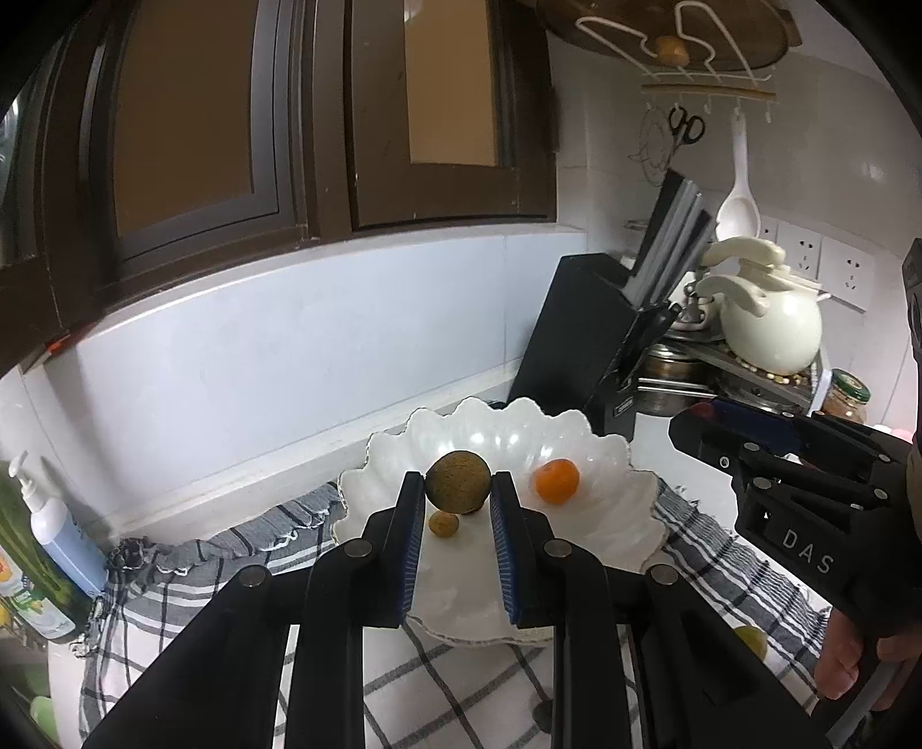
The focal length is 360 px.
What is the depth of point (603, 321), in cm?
32.5
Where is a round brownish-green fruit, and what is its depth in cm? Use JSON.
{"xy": [457, 481], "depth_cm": 11.5}
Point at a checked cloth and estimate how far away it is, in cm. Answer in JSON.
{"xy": [461, 686], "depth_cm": 19.5}
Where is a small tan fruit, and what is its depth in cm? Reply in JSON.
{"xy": [444, 525], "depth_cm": 30.9}
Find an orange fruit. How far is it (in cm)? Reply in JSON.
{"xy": [556, 481], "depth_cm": 33.0}
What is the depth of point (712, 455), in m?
0.117
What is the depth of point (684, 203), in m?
0.215
